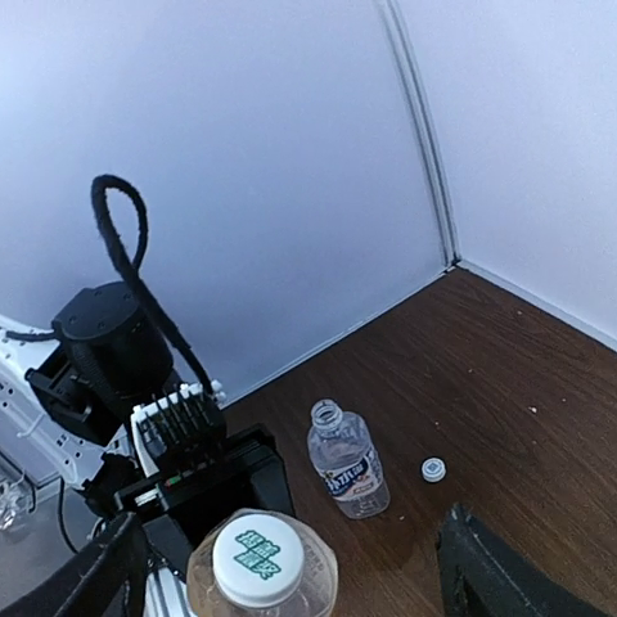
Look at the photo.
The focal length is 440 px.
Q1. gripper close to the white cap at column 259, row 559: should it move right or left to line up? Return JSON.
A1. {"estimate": "left"}

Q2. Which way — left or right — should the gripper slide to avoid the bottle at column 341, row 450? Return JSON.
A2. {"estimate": "left"}

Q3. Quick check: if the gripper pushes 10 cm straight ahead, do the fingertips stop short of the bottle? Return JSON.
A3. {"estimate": true}

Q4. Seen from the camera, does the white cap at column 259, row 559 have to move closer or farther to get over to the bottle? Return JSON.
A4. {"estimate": "farther"}

